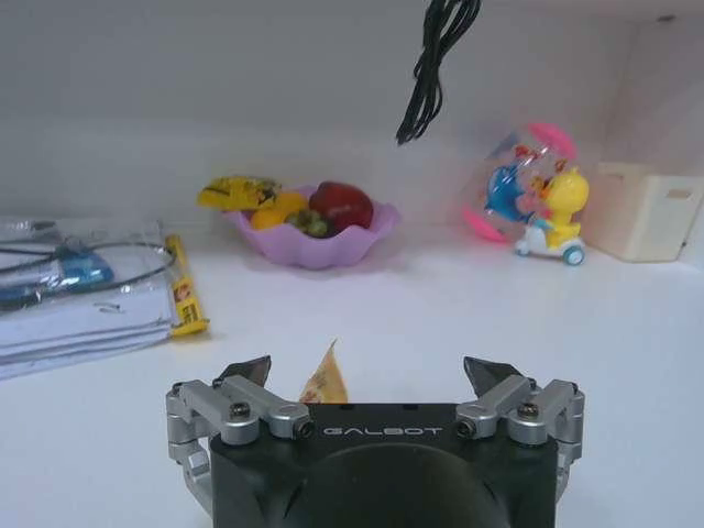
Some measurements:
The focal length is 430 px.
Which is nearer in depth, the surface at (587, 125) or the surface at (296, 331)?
The surface at (296, 331), by the look of it.
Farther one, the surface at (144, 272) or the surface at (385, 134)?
The surface at (385, 134) lies farther out.
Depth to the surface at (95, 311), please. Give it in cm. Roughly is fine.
It's 35 cm away.
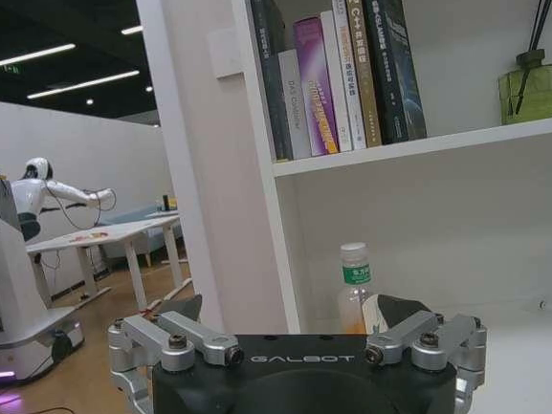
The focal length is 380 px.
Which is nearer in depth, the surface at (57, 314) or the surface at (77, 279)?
The surface at (57, 314), by the look of it.
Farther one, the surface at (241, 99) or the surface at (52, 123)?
The surface at (52, 123) lies farther out.
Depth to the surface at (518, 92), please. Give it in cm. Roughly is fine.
It's 66 cm away.
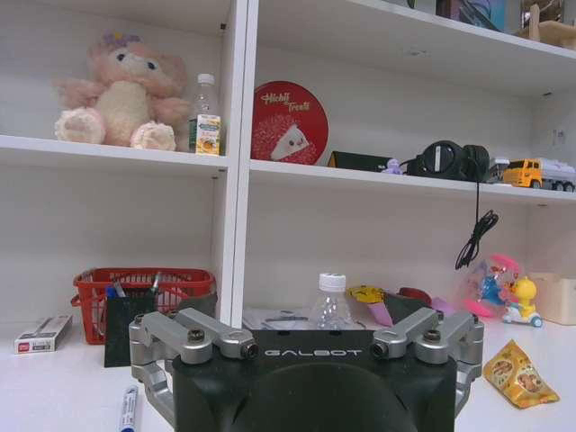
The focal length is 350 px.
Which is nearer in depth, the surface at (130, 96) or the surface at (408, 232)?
The surface at (130, 96), by the look of it.
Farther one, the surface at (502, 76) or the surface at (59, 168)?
The surface at (502, 76) lies farther out.
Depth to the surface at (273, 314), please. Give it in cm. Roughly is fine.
It's 75 cm away.
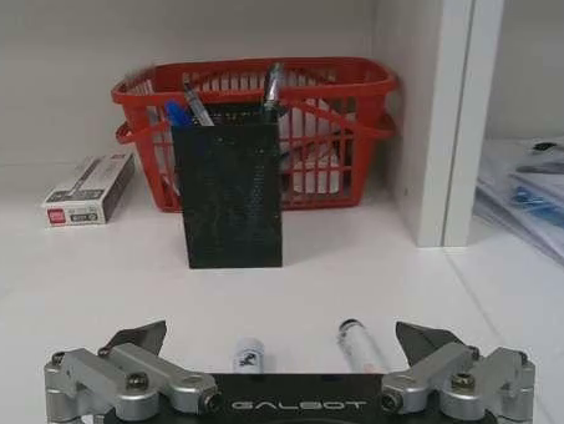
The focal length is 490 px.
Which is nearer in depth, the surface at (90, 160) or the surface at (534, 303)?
The surface at (534, 303), by the look of it.
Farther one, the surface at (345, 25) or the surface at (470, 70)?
The surface at (345, 25) lies farther out.
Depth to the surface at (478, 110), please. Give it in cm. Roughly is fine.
It's 34 cm away.
